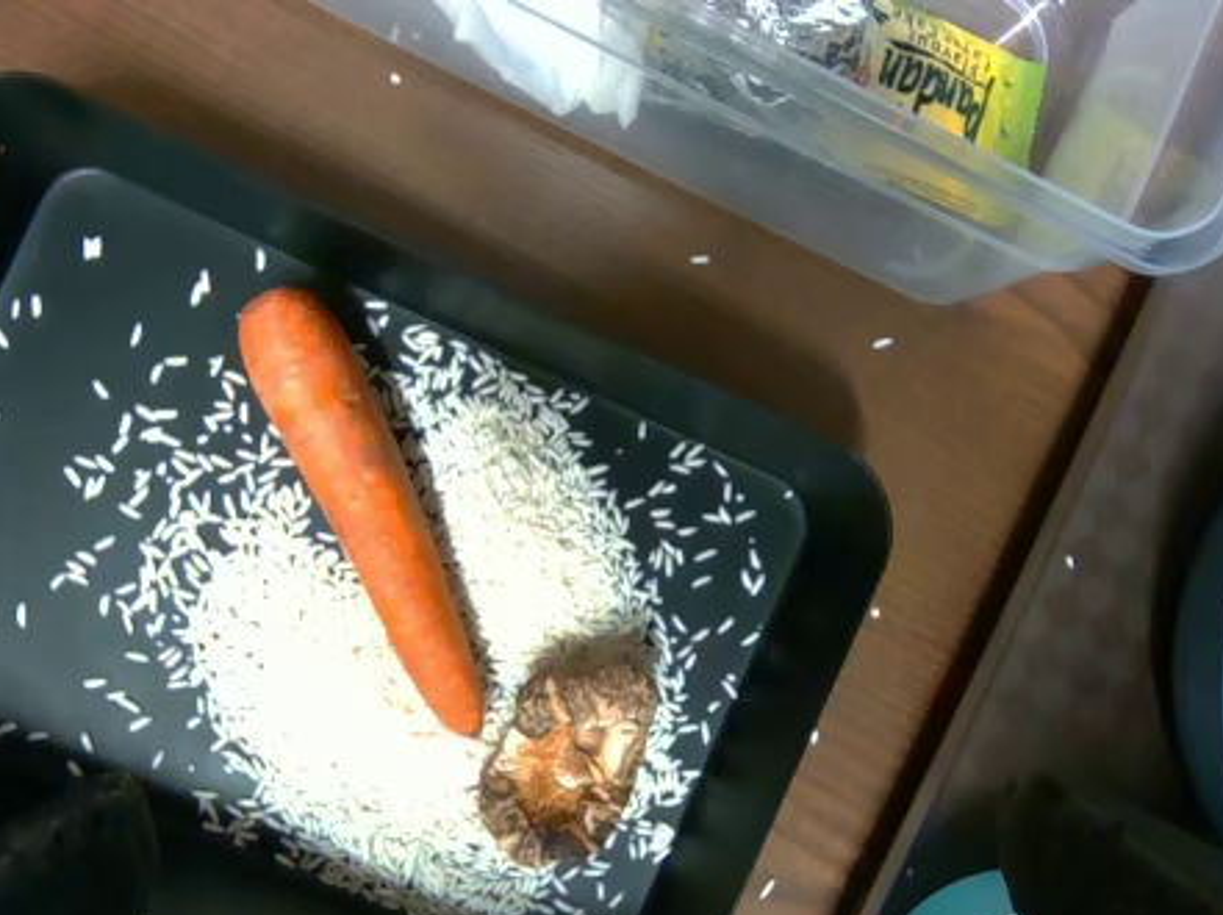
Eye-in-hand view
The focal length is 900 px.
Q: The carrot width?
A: 2.3 centimeters
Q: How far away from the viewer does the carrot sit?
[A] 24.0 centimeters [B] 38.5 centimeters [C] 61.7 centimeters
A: [A]
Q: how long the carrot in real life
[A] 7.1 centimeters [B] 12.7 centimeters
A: [B]
